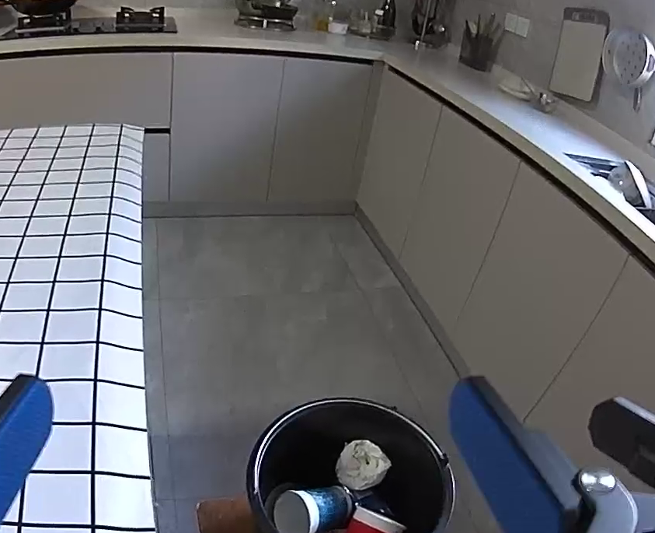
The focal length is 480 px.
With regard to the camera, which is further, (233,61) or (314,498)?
(233,61)

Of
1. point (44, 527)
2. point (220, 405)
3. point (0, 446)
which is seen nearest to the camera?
point (0, 446)

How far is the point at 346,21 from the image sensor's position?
208.9 centimetres

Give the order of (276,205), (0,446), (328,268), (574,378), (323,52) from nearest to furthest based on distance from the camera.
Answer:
(0,446) < (574,378) < (323,52) < (328,268) < (276,205)

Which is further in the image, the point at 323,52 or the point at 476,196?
the point at 323,52

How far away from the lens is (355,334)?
5.421 feet

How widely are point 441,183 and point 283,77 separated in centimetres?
74.0

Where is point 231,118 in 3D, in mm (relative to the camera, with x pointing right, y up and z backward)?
(-373, 588, -1800)

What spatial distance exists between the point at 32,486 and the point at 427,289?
159.2 cm

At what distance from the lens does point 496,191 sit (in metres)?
1.323

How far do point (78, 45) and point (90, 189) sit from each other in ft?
4.259

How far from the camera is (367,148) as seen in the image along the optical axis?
208.2 centimetres

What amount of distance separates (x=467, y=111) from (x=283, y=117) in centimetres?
79.0

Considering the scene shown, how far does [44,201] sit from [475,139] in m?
1.243

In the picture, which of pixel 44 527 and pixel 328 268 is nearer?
pixel 44 527

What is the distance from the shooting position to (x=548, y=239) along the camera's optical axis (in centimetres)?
114.4

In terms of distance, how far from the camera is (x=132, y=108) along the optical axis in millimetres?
1631

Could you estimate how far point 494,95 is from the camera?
5.150 feet

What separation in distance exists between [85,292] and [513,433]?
1.235 ft

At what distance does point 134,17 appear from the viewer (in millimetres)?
1627

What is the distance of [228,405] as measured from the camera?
4.296 ft

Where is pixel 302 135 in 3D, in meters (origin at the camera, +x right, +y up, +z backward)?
(-0.096, 0.550, -1.946)

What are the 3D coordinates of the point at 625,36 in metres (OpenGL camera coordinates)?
(1.085, 0.758, -1.282)
